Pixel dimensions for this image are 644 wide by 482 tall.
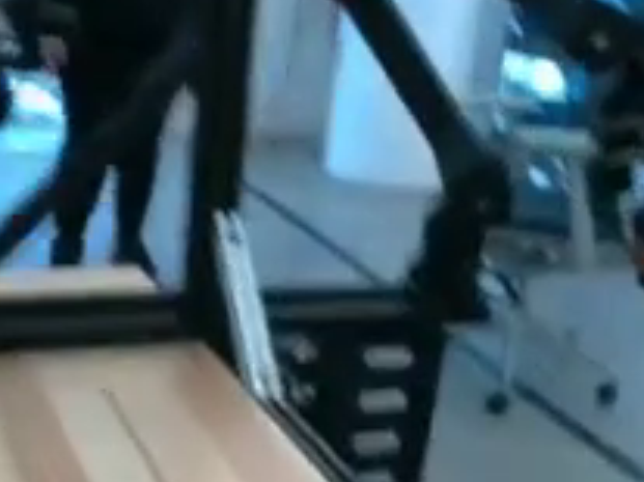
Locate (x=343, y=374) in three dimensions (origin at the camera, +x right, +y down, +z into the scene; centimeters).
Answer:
(2.1, 12.1, 90.2)

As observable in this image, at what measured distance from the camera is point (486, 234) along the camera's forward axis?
95.4 centimetres

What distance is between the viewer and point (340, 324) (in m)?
0.886

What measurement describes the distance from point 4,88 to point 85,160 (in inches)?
10.56

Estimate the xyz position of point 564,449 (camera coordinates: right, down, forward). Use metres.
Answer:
(0.656, 0.560, 2.634)

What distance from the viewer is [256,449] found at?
67.3 cm

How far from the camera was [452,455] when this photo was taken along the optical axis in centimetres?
254.8

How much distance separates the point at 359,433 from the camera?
92.7 centimetres

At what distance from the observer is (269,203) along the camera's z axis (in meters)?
4.201

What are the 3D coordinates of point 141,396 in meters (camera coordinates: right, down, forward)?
(-0.130, 0.114, 0.737)

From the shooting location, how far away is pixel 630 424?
2.834m

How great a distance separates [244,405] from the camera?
73.6 centimetres

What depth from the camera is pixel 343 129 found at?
14.887ft
